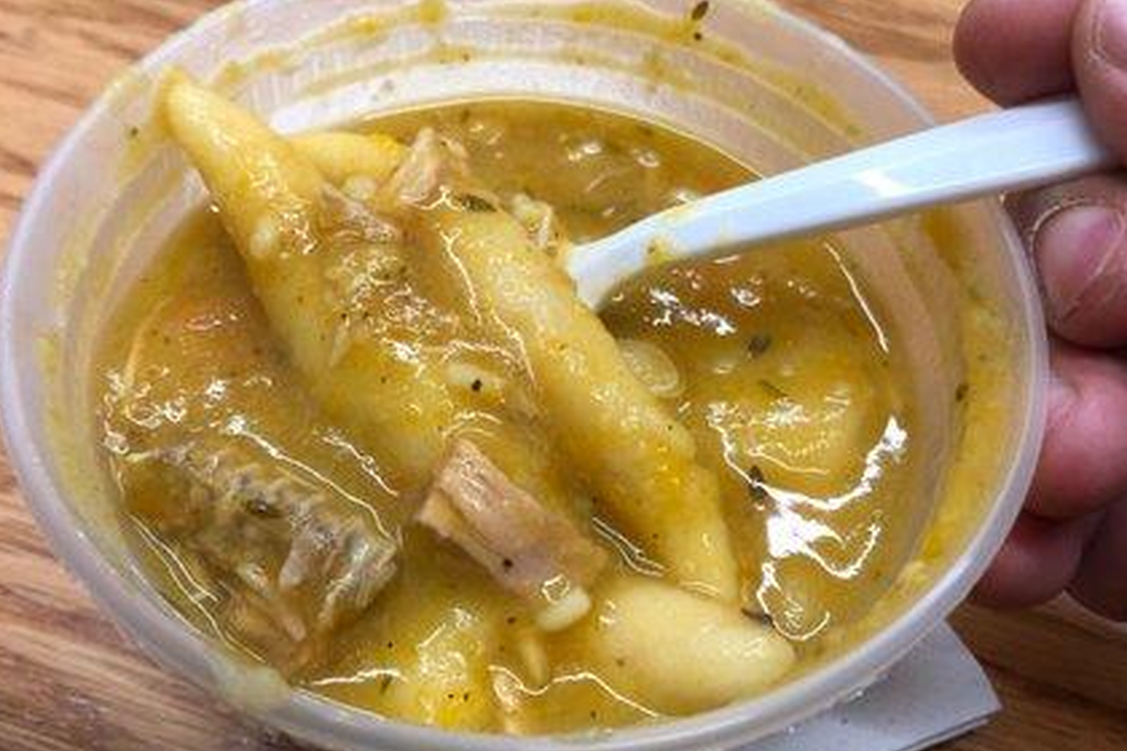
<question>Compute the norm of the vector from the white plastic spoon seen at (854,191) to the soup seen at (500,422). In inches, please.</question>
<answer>As the crow flies, the white plastic spoon seen at (854,191) to the soup seen at (500,422) is 1.9 in.</answer>
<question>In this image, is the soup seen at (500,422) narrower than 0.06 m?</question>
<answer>no</answer>
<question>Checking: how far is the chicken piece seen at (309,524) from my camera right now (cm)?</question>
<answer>The chicken piece seen at (309,524) appears at a camera distance of 24.1 cm.</answer>
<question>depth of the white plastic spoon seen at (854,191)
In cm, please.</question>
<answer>The distance between the lens and the white plastic spoon seen at (854,191) is 25.7 cm.</answer>
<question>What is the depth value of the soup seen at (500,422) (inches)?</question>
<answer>The camera sees the soup seen at (500,422) at a depth of 9.8 in.</answer>
